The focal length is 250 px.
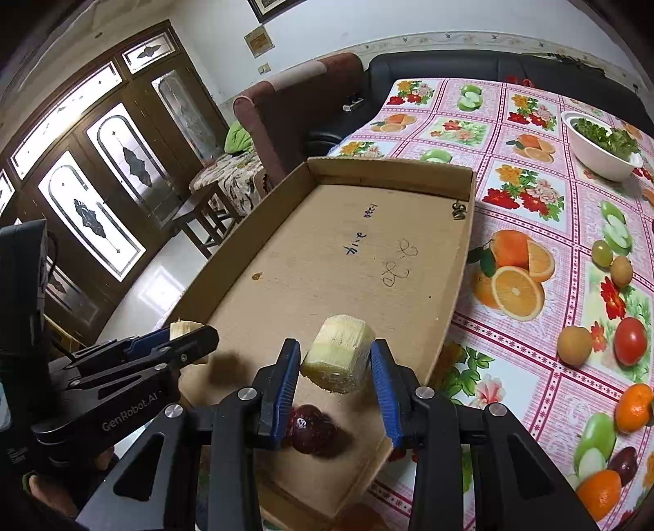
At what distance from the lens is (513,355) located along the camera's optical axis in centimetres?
12.8

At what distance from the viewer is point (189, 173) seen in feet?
8.114

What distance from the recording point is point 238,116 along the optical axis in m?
1.044

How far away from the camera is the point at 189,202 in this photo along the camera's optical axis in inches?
61.59

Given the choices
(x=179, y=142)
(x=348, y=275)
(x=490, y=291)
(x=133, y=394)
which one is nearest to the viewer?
(x=133, y=394)

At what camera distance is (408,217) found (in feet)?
0.741

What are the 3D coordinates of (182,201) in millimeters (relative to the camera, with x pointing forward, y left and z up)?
(2555, 1841, 972)

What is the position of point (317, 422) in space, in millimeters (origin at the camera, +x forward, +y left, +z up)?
(123, 9, -78)

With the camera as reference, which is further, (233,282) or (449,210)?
(233,282)

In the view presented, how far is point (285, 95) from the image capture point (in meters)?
1.030

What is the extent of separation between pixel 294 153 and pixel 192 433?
4.686ft

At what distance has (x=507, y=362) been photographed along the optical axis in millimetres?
127

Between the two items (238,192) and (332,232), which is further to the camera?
(238,192)

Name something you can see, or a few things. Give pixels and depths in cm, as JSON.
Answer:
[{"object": "shallow cardboard tray", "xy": [462, 262], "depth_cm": 14.2}, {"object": "dark red fruit", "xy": [313, 433], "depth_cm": 11.9}]

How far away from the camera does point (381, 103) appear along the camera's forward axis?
48.56 inches

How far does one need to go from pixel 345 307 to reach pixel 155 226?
10.077 ft

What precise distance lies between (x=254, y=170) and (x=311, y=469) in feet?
5.643

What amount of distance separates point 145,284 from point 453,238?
9.446 feet
